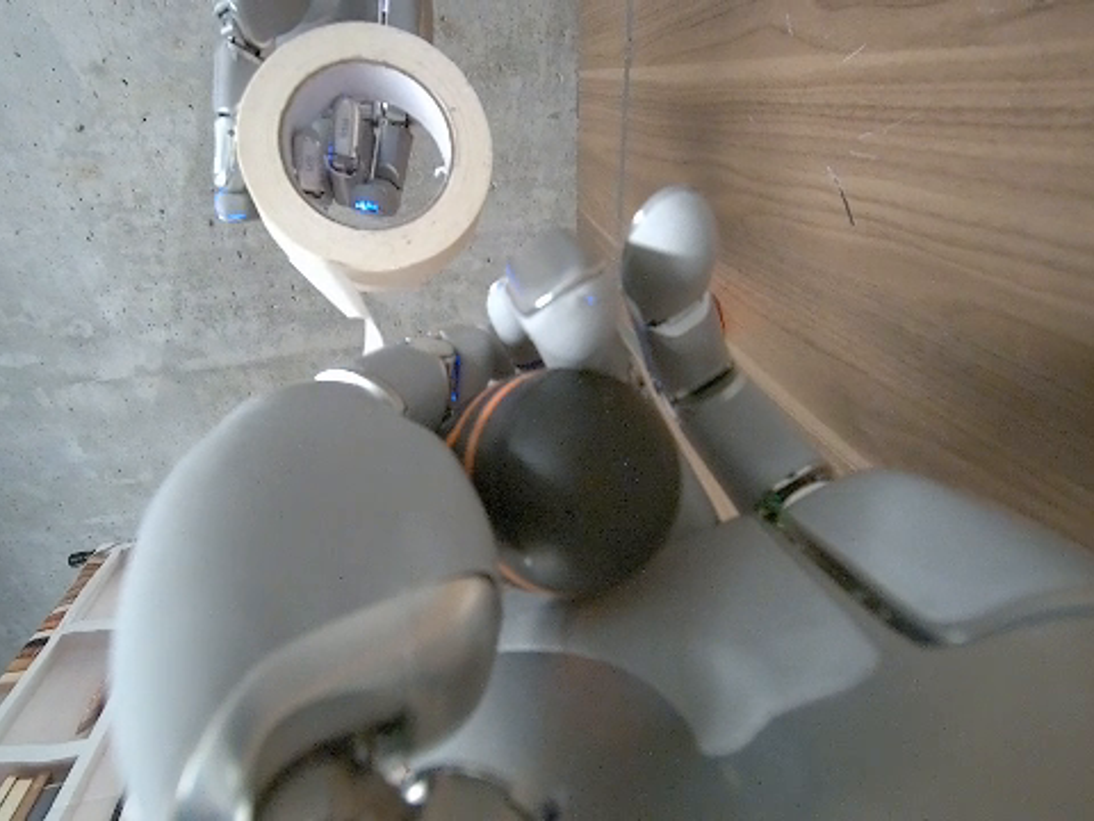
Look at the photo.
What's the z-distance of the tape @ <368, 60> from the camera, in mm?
240 millimetres

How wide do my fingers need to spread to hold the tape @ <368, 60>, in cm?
11.7 centimetres

